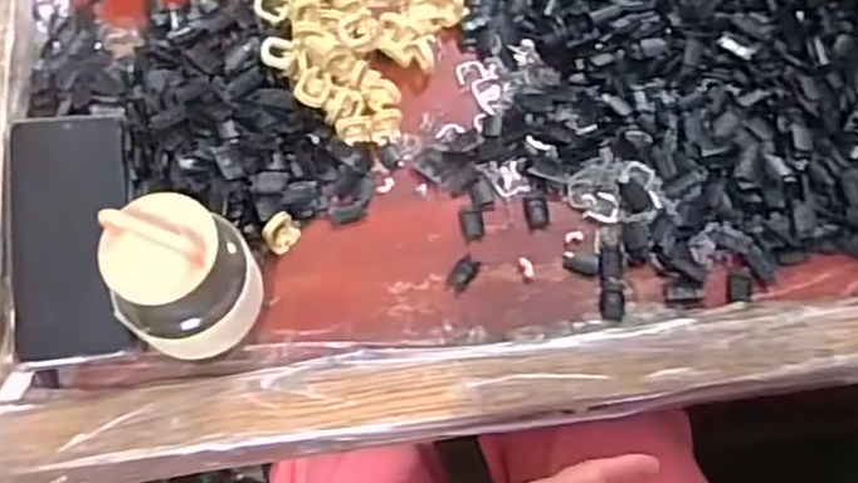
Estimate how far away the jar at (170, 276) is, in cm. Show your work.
Edges: (180, 193), (180, 359)
True size ~ 9.3 cm
Size in the image = 359 - 193 = 166 px
Focal length ~ 780 px
Depth = focal length * true size / size in the image = 780 * 9.3 / 166 = 43.7 cm
